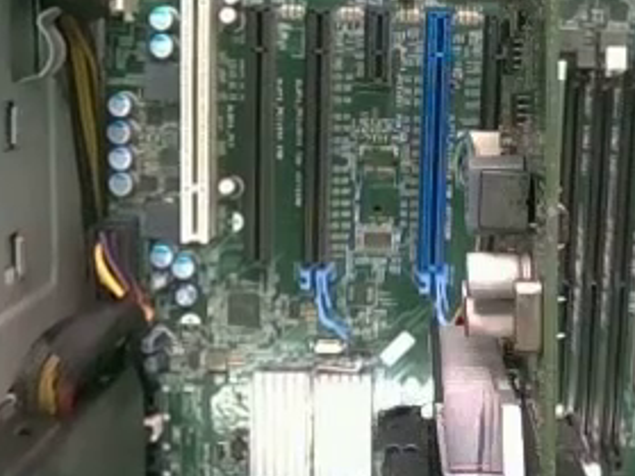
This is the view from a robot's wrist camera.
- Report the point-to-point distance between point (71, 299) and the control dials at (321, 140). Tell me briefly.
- The camera can't see the control dials from here.
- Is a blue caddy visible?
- no
